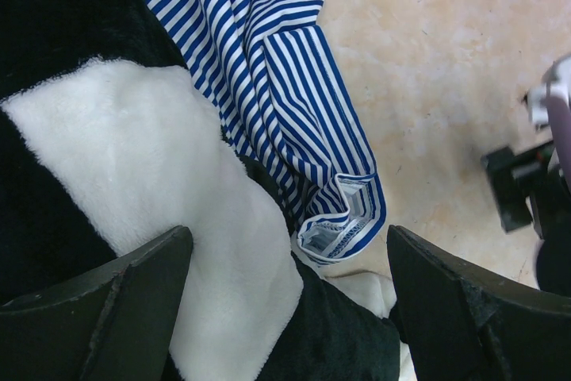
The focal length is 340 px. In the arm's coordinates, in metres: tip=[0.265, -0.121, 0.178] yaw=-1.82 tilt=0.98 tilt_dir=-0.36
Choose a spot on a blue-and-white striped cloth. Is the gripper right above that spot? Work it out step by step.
Blue-and-white striped cloth: at (251, 43)
Where the gripper would land: (277, 233)
Offset right in the image ≈ -0.012 m
Offset up in the image ≈ 0.155 m
Image right, in the arm's axes = (cos(yaw), sin(yaw)) = (cos(-1.82), sin(-1.82)) = (-0.247, -0.969)
Image up, in the arm's axes = (-sin(yaw), cos(yaw)) = (0.969, -0.247)
Move = offset right * image right + offset up * image up = -0.012 * (-0.247, -0.969) + 0.155 * (0.969, -0.247) = (0.153, -0.027) m
Goal = tip + move = (0.265, -0.121) + (0.153, -0.027) = (0.418, -0.148) m
Distance to move = sqrt(0.153^2 + (-0.027)^2) = 0.155 m
Lined up (within 0.02 m)? 0.155 >= 0.02, so no
